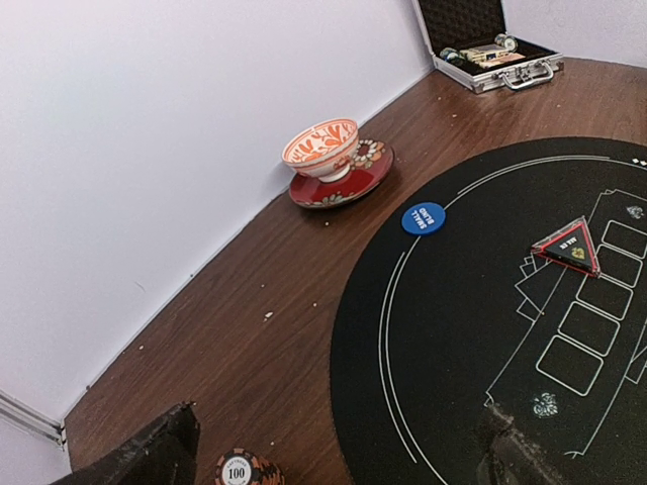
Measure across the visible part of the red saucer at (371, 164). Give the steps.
Physical span ≈ 15.2 cm
Edges: (296, 203), (393, 151)
Span in pixels = √((393 − 296)² + (203 − 151)²) = 110 px
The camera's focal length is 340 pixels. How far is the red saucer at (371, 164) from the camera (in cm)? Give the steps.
Depth = focal length × physical span / span in pixels = 340 × 15.2 / 110 = 47.0 cm
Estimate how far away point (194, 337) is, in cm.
38.2
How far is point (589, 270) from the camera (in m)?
0.23
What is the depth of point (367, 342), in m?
0.29
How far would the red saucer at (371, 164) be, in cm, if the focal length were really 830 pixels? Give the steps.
Depth = focal length × physical span / span in pixels = 830 × 15.2 / 110 = 114.7 cm
